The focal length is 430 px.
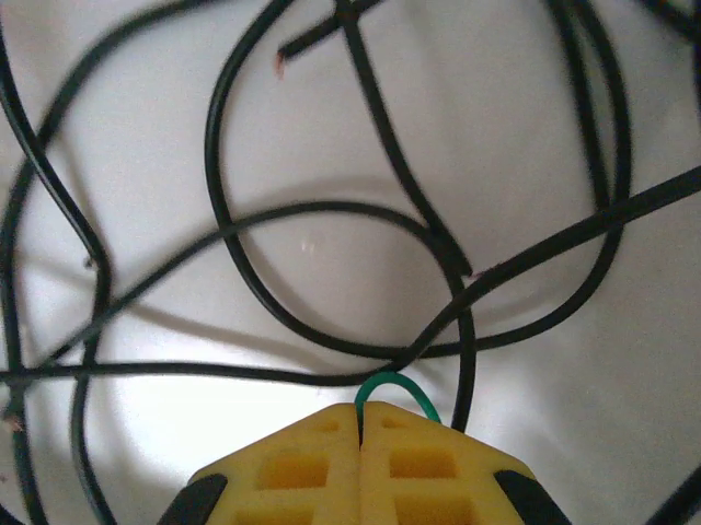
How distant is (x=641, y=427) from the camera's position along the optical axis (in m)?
0.113

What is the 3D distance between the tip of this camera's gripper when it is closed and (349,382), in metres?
0.016

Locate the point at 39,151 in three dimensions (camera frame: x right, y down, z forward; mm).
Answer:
(-68, -24, 92)

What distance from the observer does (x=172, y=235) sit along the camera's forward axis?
3.94 inches

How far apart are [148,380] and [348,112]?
0.272 feet

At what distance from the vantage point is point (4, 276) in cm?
9.9

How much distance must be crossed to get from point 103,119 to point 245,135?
0.031 metres

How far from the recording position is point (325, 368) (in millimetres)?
109

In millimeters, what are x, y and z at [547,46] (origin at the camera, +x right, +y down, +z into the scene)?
(42, -47, 92)

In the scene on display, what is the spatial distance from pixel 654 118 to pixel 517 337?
59mm

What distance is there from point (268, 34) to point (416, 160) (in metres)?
0.042

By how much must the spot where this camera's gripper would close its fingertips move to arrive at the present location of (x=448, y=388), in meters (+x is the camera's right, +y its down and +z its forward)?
(0.023, -0.003, 0.018)

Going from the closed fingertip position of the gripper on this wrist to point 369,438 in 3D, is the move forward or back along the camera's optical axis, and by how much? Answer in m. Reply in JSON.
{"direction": "back", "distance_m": 0.019}

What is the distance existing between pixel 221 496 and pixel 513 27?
0.340 feet

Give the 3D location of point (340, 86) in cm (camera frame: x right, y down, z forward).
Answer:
(-0.3, -3.8, 9.3)

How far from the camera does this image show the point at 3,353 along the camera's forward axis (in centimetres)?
10.2

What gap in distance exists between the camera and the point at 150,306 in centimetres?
10.4

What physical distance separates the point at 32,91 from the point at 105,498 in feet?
0.346

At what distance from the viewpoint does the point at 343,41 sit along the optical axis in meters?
0.091

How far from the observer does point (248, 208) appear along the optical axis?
99 mm

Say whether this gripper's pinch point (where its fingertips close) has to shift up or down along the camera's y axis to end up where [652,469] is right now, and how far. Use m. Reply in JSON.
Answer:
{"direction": "down", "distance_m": 0.021}

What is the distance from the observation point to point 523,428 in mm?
113
